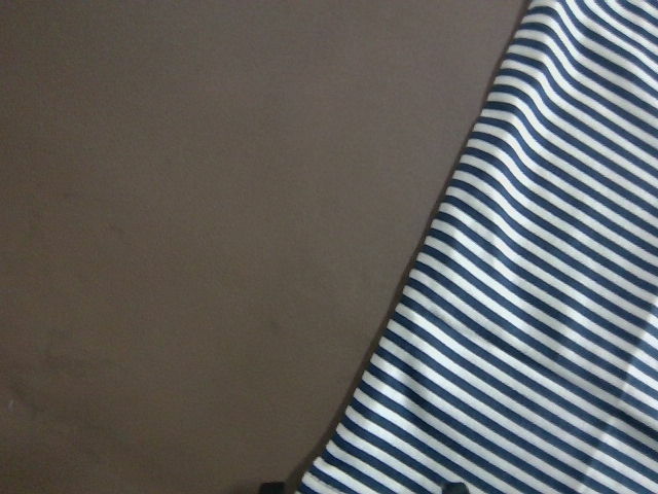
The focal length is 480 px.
Q1. Give the depth of the spot at pixel (604, 29) relative to the camera. Measure in centimetres.
A1. Roughly 17.2 centimetres from the viewpoint.

Q2. Give the depth of the spot at pixel (146, 398) relative to the camera. Measure in centimetres.
A2. Roughly 15.6 centimetres from the viewpoint.

Q3. Give the depth of the spot at pixel (599, 480) relative to the camera. Measure in centimetres.
A3. Roughly 15.4 centimetres from the viewpoint.

Q4. Give the depth of the spot at pixel (11, 310) relative to the camera. Measure in centimetres.
A4. Roughly 15.7 centimetres from the viewpoint.

Q5. Give the depth of the spot at pixel (131, 430) relative to the camera. Measure in centimetres.
A5. Roughly 15.4 centimetres from the viewpoint.

Q6. Give the depth of the spot at pixel (535, 109) relative to the camera. Measure in centimetres.
A6. Roughly 16.6 centimetres from the viewpoint.

Q7. i need the depth for the spot at pixel (118, 444)
Measure in centimetres.
A7. Approximately 15.4 centimetres.

